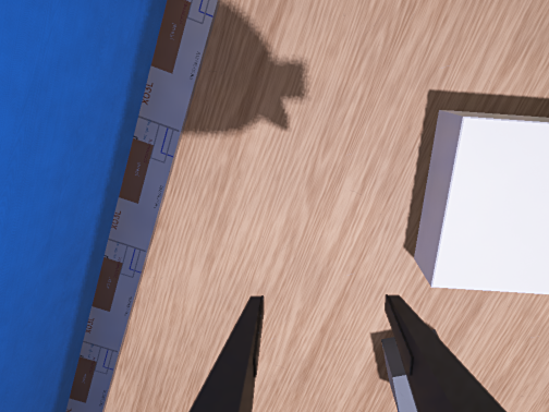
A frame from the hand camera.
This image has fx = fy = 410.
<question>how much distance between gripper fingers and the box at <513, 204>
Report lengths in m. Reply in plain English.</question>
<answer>Approximately 0.154 meters.</answer>
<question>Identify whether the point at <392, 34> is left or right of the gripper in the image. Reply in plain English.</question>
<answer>Going by the photo, right.</answer>
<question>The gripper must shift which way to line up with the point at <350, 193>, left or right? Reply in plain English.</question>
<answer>Right, I think.</answer>
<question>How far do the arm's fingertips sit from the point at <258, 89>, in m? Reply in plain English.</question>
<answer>Looks like 0.162 meters.</answer>
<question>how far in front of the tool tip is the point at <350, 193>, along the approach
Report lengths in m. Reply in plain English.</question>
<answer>0.145 meters.</answer>
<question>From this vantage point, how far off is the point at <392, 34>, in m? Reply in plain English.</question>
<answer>Somewhere near 0.247 meters.</answer>
